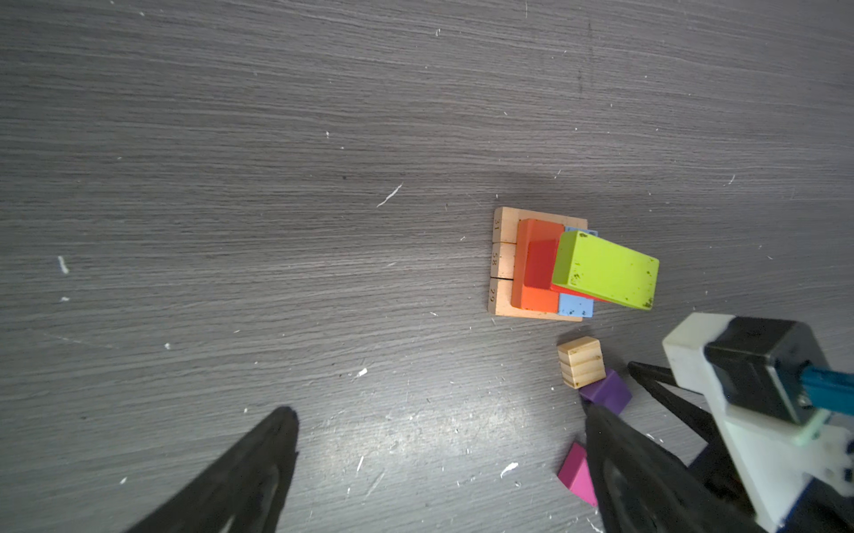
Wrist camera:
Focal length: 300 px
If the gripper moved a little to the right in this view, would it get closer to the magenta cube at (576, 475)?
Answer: Yes
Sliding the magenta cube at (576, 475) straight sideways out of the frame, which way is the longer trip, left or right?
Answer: Left
